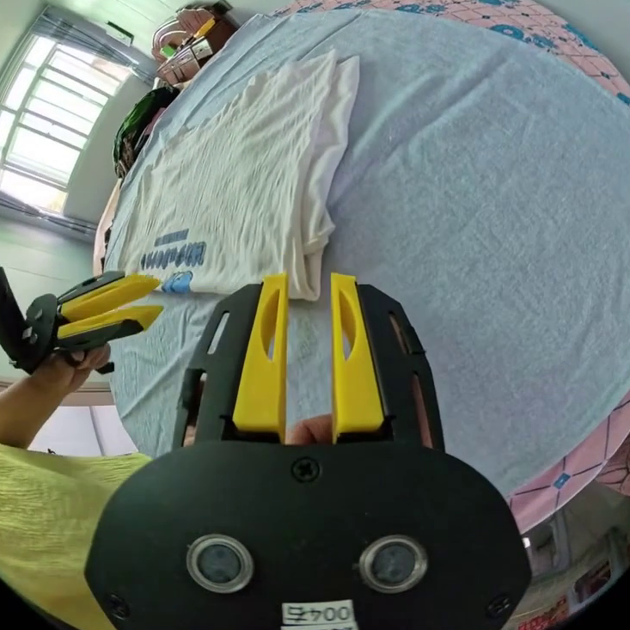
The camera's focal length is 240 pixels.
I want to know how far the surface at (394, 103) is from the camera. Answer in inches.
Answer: The z-distance from the camera to the surface at (394, 103) is 7.2 in.
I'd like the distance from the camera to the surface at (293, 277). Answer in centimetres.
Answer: Measured from the camera, the surface at (293, 277) is 20.5 cm away.
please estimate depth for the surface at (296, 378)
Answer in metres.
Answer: The estimated depth of the surface at (296, 378) from the camera is 0.224 m.
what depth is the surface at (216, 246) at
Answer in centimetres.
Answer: The distance between the lens and the surface at (216, 246) is 29.5 cm.
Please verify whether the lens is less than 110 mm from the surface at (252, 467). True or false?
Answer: true
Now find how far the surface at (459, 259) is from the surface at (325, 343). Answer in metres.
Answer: The direct distance between the surface at (325, 343) and the surface at (459, 259) works out to 0.130 m.
